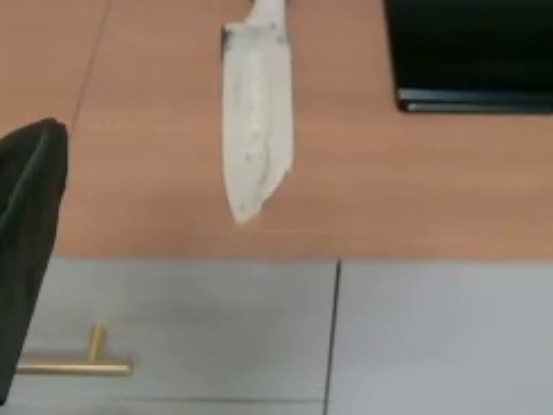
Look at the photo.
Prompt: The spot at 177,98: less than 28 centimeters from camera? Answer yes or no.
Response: No

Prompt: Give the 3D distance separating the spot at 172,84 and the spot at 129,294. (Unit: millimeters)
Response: My estimate is 140 millimeters.

